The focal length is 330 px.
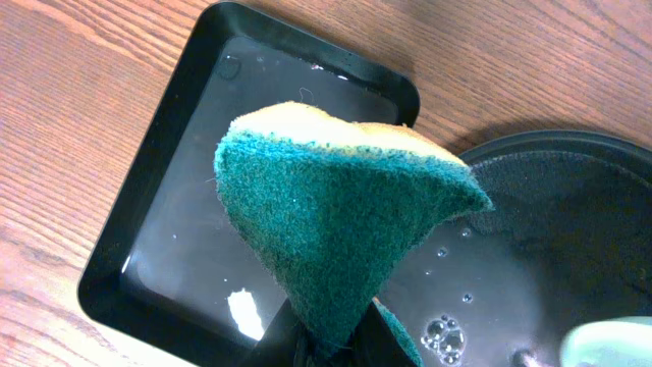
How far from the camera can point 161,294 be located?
11.45 inches

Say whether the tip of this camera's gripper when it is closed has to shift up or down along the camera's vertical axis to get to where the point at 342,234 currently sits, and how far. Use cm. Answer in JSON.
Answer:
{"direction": "up", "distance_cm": 2.4}

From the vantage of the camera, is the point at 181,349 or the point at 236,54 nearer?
the point at 181,349

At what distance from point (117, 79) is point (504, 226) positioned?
0.370 metres

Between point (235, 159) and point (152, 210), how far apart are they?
26.9 centimetres

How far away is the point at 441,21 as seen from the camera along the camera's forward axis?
298mm

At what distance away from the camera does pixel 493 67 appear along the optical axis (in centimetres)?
29.8

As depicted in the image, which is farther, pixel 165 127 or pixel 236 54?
pixel 236 54

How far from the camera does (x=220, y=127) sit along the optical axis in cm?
29.4

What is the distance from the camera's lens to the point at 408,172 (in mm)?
61

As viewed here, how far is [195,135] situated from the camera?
11.55 inches

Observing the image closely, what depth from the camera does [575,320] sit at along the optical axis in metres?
0.293

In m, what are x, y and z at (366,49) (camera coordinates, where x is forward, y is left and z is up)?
(0.297, -0.033, 0.121)

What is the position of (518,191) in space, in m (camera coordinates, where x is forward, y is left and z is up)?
(0.293, -0.168, -0.006)

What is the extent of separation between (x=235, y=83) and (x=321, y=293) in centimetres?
26.7

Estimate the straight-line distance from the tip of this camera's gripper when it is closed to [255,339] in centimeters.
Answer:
23.1

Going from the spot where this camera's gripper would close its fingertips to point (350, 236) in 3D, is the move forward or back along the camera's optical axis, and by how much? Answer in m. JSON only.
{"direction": "back", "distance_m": 0.032}

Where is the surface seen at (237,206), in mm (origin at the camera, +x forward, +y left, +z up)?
(67, 18, -4)

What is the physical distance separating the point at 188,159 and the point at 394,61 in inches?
8.02

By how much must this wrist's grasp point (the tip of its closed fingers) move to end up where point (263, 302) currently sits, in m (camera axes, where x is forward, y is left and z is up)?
(0.197, 0.057, -0.071)

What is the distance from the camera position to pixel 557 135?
287 millimetres

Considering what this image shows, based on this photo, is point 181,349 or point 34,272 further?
point 34,272

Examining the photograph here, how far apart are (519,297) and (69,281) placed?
40.0 centimetres

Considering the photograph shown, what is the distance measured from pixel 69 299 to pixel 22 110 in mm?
173

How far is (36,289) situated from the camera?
0.290 m
